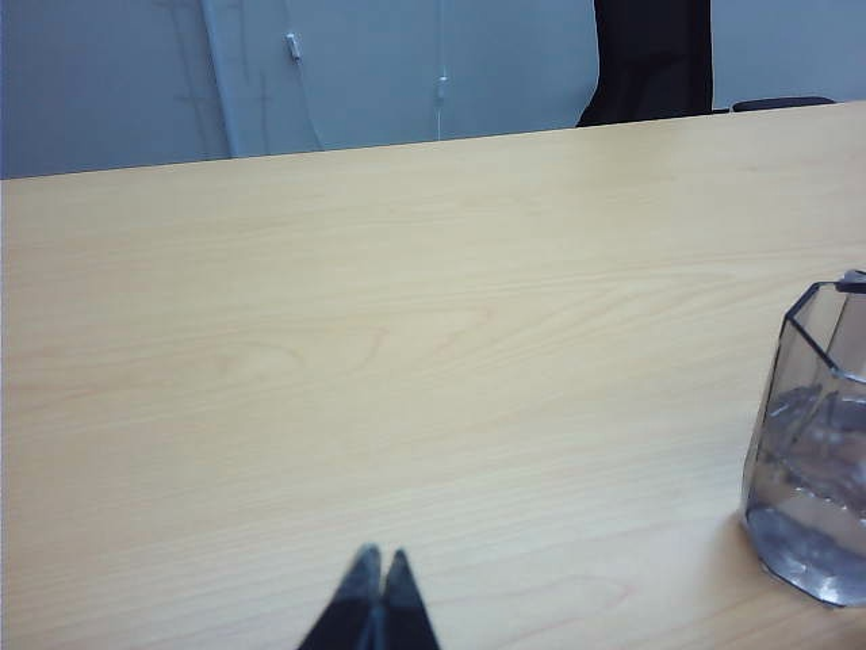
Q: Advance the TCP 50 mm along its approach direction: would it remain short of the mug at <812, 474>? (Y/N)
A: Y
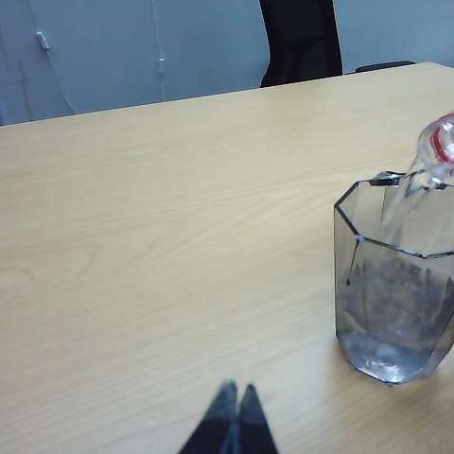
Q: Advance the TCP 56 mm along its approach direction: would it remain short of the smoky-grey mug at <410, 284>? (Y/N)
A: Y
